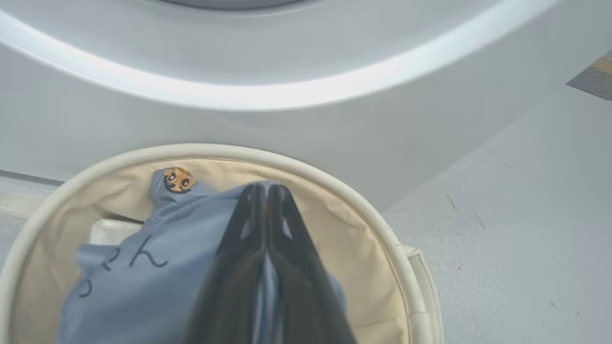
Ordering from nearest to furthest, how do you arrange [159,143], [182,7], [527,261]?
[182,7] → [159,143] → [527,261]

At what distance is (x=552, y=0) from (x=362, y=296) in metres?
0.27

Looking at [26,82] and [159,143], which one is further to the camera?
[159,143]

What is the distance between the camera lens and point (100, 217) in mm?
309

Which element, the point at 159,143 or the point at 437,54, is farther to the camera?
the point at 159,143

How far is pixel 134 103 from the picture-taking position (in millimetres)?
279

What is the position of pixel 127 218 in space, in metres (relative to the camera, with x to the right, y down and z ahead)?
(-0.181, 0.048, 0.337)

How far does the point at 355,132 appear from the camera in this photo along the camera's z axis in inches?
12.34

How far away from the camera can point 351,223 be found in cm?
34.4

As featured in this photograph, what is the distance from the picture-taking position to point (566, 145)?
2.977 ft

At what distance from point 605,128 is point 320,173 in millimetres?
1100

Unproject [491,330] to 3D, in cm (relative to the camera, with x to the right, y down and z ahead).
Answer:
(29.2, 25.1, 57.0)

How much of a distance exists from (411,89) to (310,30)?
0.290 feet

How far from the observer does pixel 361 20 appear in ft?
0.77

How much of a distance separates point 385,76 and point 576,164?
87.2cm

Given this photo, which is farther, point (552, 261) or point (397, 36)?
point (552, 261)

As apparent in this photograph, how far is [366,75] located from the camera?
26.5 cm

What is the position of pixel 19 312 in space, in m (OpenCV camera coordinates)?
(-0.186, 0.093, 0.207)

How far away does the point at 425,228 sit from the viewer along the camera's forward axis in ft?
2.04

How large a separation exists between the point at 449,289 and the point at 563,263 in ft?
0.98

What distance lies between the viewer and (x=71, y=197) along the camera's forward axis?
25.4 centimetres

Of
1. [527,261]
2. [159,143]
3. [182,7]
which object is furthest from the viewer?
[527,261]

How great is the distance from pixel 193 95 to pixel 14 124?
0.19 metres
